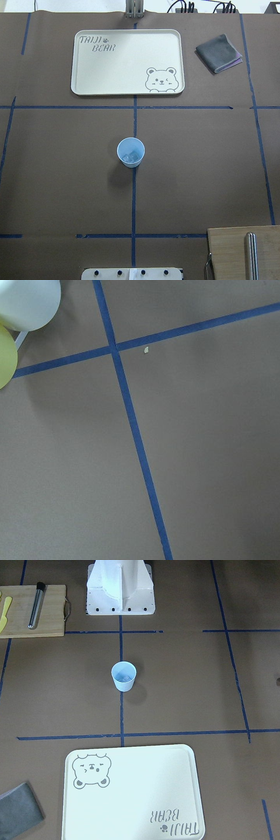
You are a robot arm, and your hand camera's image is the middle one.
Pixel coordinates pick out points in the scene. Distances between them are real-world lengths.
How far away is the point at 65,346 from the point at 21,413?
0.323 feet

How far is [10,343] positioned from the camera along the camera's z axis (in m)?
0.249

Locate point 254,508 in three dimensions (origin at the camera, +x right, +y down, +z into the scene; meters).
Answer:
(0.150, 0.116, 0.354)

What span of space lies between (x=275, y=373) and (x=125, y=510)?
25.9 centimetres

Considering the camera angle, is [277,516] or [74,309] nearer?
[74,309]

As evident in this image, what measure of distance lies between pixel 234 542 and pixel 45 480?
0.850 ft

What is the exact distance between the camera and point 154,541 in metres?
0.351

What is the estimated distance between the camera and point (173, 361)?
1.112 ft

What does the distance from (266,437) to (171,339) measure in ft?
0.573

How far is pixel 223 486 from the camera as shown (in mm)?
351

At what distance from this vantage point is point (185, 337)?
33.8 centimetres

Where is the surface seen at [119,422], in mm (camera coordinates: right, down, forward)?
(-26, 3, 340)

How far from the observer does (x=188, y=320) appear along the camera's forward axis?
1.105 feet

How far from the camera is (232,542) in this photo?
1.168ft

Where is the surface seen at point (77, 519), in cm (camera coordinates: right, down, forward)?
(-8.0, 12.7, 34.5)

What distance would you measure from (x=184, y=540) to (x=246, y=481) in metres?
0.112

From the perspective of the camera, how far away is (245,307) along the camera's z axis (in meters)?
0.339

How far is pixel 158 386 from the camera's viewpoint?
0.340 metres

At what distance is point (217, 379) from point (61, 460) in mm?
221
